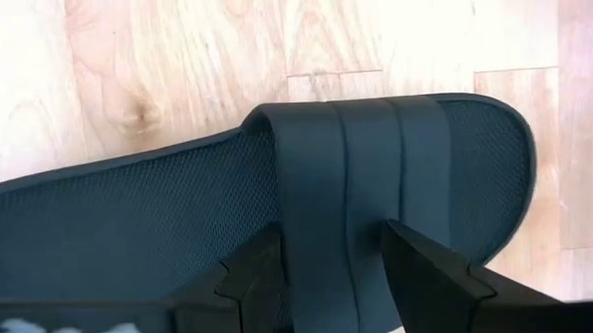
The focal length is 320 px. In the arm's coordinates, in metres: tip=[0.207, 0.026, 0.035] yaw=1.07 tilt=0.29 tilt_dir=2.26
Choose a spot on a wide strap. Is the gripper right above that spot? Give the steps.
Wide strap: pixel (343, 197)
Spot straight below the gripper: (328, 230)
Offset right in the picture ≈ 0.005 m
Offset up in the picture ≈ 0.012 m
Picture right, in the arm's axes = (cos(yaw), sin(yaw)) = (cos(1.07), sin(1.07)) = (0.480, 0.877)
Picture up, in the arm's axes = (-sin(yaw), cos(yaw)) = (-0.877, 0.480)
Move = offset right × picture right + offset up × picture up = 0.005 × (0.480, 0.877) + 0.012 × (-0.877, 0.480) = (-0.008, 0.010) m
New position = tip + move = (0.207, 0.026) + (-0.008, 0.010) = (0.199, 0.036) m
Distance to move = √((-0.008)² + 0.010²) = 0.013 m
Lined up (within 0.02 m)? 0.013 < 0.02, so yes
